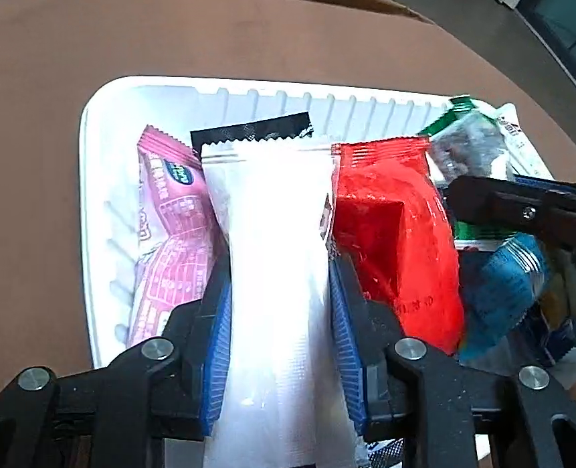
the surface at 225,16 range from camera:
28.9 centimeters.
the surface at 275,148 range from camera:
14.4 centimeters.
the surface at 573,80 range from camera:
192.4 centimeters.
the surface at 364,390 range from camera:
7.9 centimeters.
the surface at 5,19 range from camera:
22.1 centimeters.
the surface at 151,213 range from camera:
16.8 centimeters.
